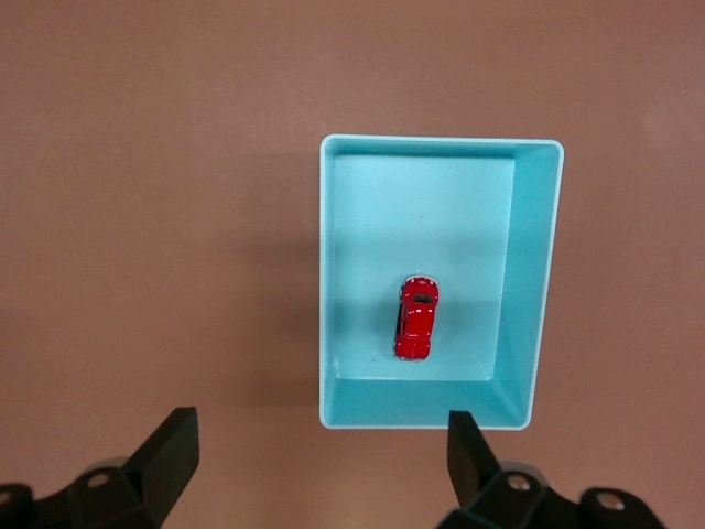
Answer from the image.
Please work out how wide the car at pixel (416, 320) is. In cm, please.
4.1
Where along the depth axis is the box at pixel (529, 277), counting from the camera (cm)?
47.7
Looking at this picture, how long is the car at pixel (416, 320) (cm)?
10.2
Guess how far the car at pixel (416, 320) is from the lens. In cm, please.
49.9
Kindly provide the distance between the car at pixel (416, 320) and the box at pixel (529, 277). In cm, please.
13.5
